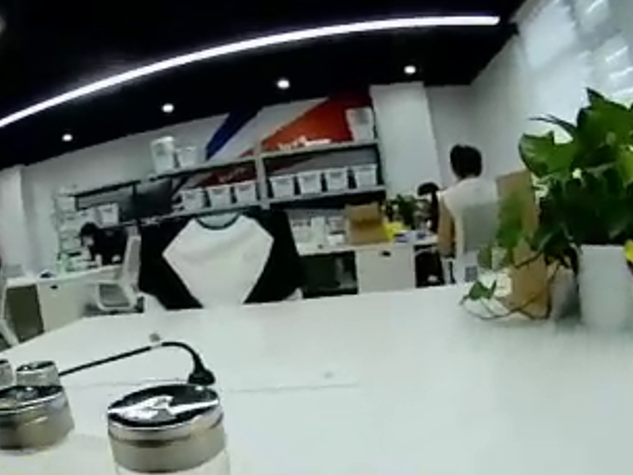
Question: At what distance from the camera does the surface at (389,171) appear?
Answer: 5026 mm from the camera.

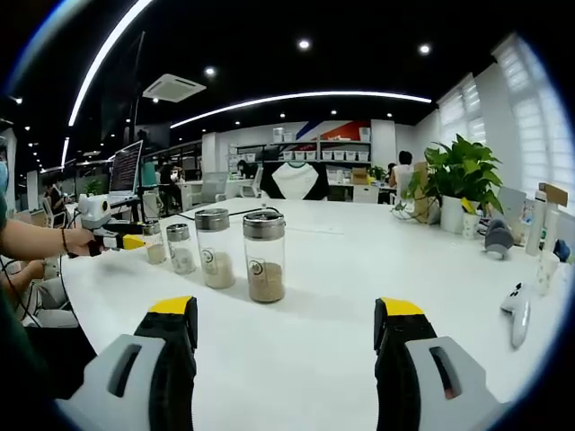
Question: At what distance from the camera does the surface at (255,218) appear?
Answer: 231 mm from the camera.

